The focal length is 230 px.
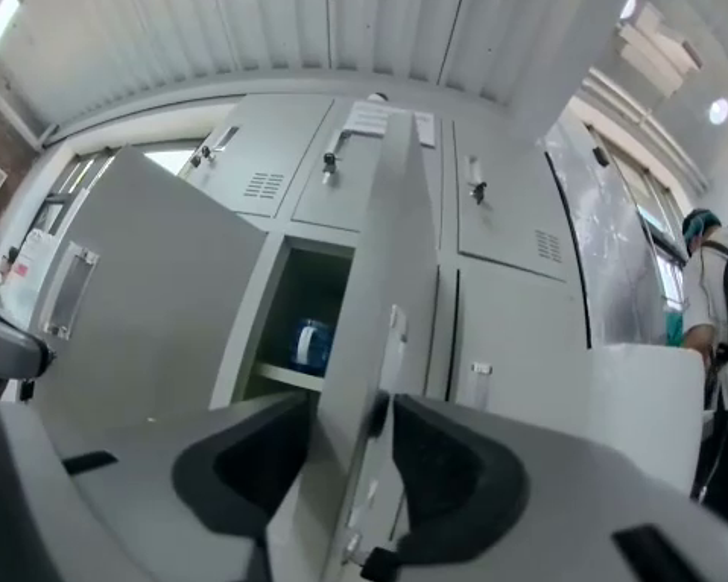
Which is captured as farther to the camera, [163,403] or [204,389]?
[204,389]

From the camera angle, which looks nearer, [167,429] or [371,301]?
[167,429]

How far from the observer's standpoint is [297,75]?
3.737ft

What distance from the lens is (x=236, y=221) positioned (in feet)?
1.039

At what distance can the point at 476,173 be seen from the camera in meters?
0.432

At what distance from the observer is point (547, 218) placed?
414mm

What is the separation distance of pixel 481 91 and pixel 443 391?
1832 mm

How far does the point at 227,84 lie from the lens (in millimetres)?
1114

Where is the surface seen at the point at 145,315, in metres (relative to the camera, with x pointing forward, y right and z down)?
(0.214, -0.268, 0.033)

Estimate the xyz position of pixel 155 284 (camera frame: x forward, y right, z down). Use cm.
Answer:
(22.5, -26.1, -0.5)

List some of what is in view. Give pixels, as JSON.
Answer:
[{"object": "locker door", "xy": [385, 272]}]

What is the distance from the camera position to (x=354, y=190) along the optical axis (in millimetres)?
398

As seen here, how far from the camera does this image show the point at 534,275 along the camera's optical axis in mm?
365

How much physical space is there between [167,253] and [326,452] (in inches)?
12.05

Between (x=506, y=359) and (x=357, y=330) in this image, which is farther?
(x=506, y=359)

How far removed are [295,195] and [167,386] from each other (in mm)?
366

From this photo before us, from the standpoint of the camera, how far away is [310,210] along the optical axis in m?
0.378

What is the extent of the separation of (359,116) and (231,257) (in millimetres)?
454
